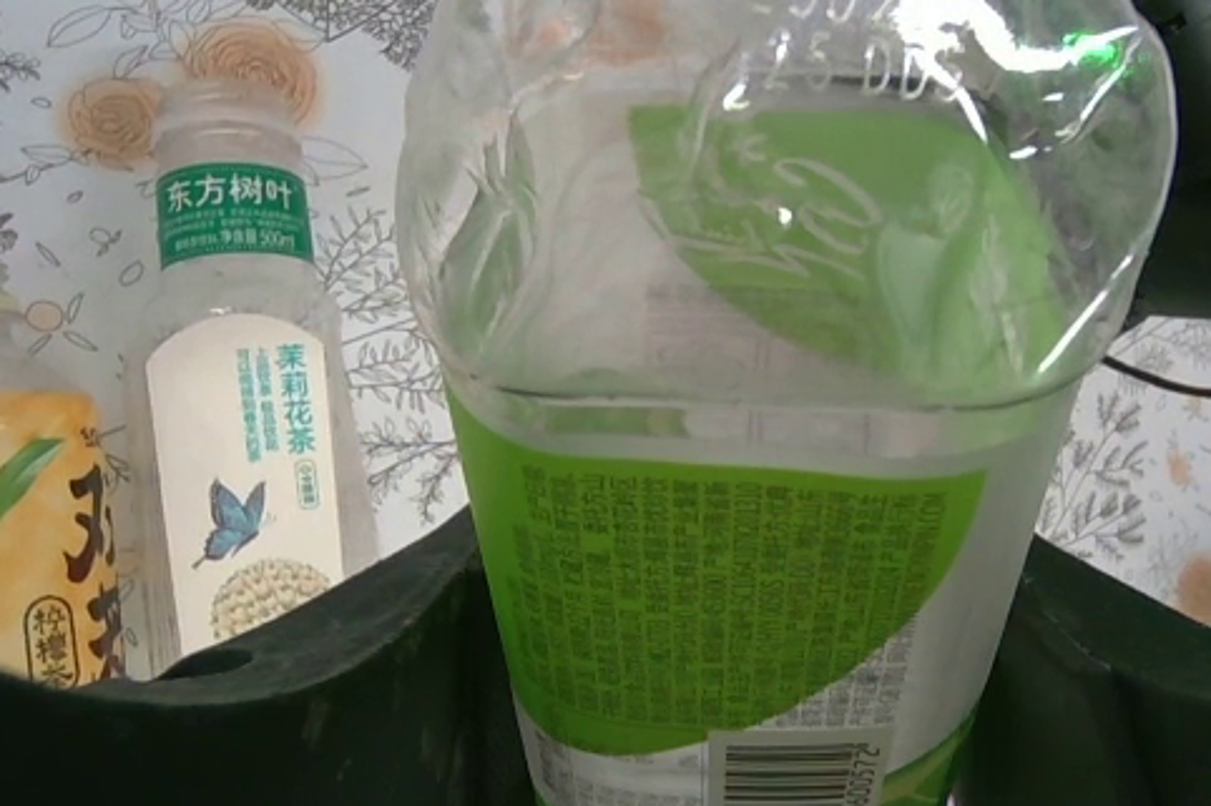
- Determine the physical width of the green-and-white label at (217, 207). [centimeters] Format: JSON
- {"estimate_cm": 2.6}
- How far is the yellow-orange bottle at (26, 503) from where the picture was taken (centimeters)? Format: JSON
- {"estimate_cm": 23.3}
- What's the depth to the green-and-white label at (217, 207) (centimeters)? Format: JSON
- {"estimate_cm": 27.4}
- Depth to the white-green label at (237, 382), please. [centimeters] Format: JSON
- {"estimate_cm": 25.7}
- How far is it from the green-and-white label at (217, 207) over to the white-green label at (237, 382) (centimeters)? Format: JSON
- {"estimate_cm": 5.4}
